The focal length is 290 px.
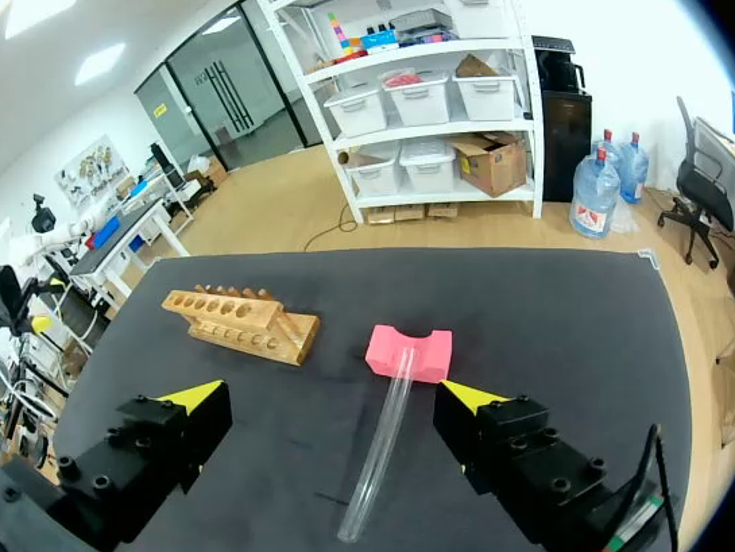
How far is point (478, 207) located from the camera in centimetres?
165.2

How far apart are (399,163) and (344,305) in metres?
1.429

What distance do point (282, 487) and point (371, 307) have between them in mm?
245

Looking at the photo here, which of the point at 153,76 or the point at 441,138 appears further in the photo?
the point at 153,76

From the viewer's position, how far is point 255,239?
2.189 m

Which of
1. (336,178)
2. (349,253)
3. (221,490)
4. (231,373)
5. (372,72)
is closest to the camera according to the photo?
(221,490)

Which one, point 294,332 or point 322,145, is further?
point 322,145

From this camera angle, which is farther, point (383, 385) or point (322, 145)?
point (322, 145)

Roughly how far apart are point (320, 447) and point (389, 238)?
4.975 ft

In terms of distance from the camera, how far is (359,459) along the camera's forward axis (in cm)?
23.7

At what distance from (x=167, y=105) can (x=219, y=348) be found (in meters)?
4.919

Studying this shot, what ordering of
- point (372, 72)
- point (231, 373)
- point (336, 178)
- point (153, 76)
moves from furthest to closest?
1. point (153, 76)
2. point (336, 178)
3. point (372, 72)
4. point (231, 373)

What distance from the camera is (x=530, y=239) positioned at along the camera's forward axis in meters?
1.356

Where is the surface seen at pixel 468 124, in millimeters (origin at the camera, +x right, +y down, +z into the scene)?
(502, -728, 1181)

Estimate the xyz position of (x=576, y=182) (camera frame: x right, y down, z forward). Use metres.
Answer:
(1.134, -0.502, 1.168)

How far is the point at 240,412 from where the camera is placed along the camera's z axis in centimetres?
30.0

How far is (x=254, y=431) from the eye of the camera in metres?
0.280

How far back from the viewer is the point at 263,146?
3569 millimetres

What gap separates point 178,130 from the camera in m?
3.485

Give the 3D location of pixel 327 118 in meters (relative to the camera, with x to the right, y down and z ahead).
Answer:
(-0.456, -1.943, 3.095)

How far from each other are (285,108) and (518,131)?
2900 mm

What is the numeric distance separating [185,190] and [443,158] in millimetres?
3401

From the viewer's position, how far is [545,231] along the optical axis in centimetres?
135.6
